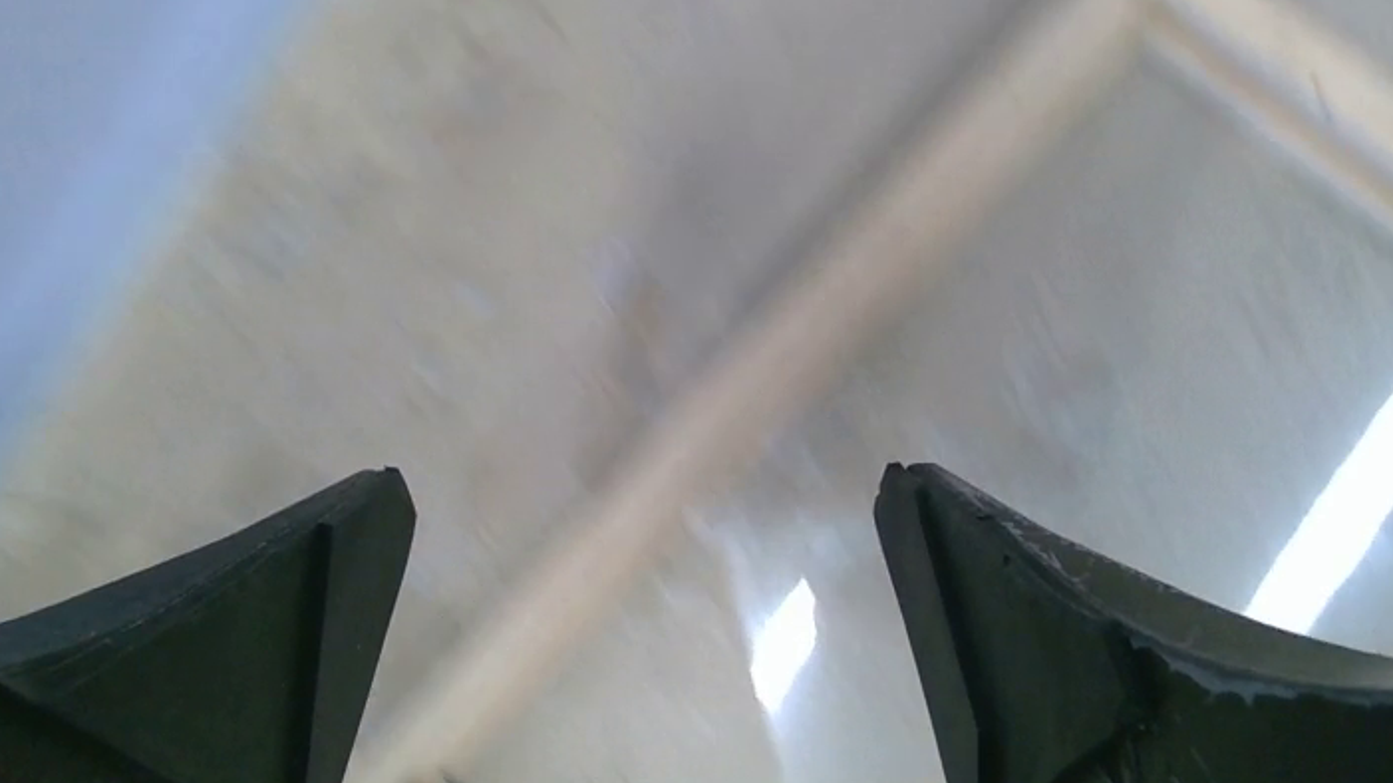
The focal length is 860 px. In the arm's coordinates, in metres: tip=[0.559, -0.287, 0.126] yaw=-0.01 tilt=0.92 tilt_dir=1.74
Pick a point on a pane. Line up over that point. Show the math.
Pane: at (1175, 326)
Going straight down, the gripper lands at: (747, 451)
Offset right in the picture ≈ 0.116 m
Offset up in the picture ≈ 0.034 m
Picture right, in the arm's axes = (cos(yaw), sin(yaw)) = (cos(-0.01), sin(-0.01)) = (1.000, -0.010)
Picture up, in the arm's axes = (-sin(yaw), cos(yaw)) = (0.010, 1.000)
Move = offset right × picture right + offset up × picture up = 0.116 × (1.000, -0.010) + 0.034 × (0.010, 1.000) = (0.116, 0.033) m
Goal = tip + move = (0.559, -0.287) + (0.116, 0.033) = (0.675, -0.254) m
Distance to move = √(0.116² + 0.033²) = 0.121 m
Lined up to begin with (within 0.02 m)? 0.121 ≥ 0.02, so no
